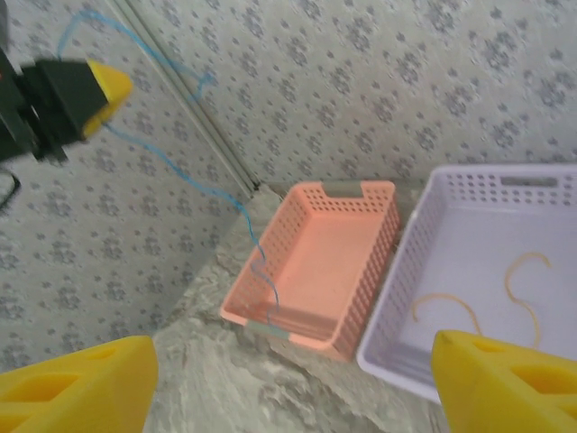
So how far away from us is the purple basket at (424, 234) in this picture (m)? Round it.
Approximately 0.53 m
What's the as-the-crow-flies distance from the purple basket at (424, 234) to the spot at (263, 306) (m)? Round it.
Approximately 0.30 m
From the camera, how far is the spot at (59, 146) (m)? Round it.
Approximately 0.28 m
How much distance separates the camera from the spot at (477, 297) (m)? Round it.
Approximately 0.47 m
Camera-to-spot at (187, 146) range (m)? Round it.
Approximately 0.81 m
